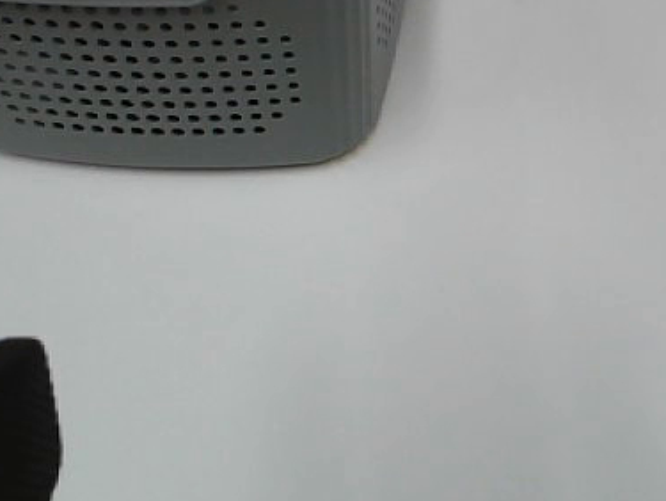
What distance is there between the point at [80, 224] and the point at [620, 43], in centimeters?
Straight line: 33.0 cm.

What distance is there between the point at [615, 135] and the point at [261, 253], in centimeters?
Straight line: 20.6 cm.

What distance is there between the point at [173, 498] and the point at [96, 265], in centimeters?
Straight line: 12.8 cm.

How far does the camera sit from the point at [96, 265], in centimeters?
The point at [96, 265] sits about 44.9 cm away.

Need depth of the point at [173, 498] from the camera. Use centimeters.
Roughly 37.9 cm.

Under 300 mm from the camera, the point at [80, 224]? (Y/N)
N

